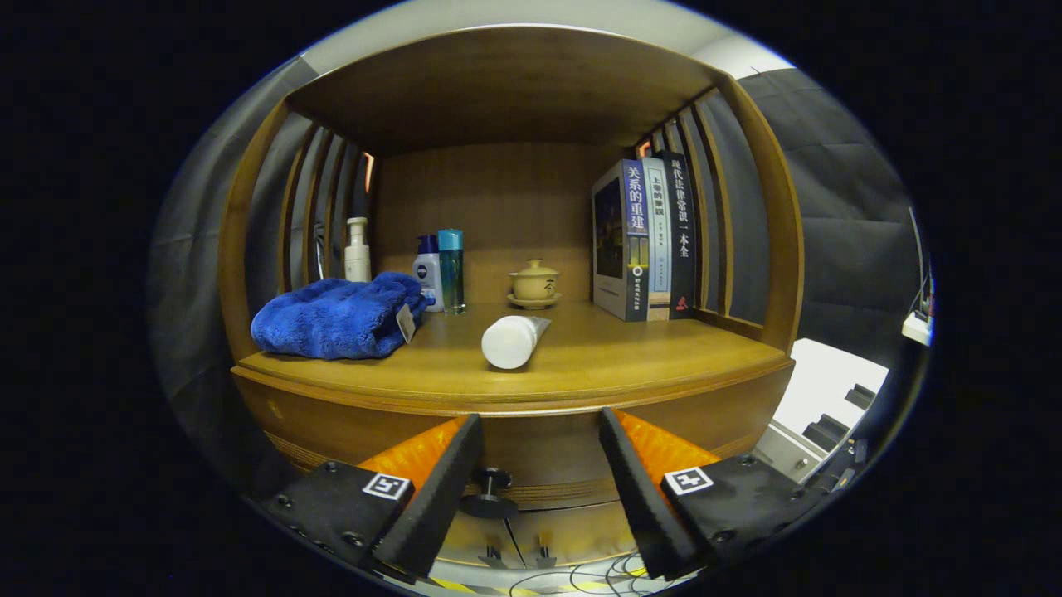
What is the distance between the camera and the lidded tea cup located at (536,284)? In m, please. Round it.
Close to 0.43 meters.
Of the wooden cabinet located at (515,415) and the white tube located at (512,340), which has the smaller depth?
The wooden cabinet is closer.
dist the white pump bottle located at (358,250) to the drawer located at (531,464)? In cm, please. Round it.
Somewhere around 44 centimeters.
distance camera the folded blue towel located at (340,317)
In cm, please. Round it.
Around 19 centimeters.
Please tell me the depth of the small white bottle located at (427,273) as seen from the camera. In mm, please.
Somewhere near 420 millimeters.
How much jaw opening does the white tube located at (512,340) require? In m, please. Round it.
I'd say 0.04 meters.
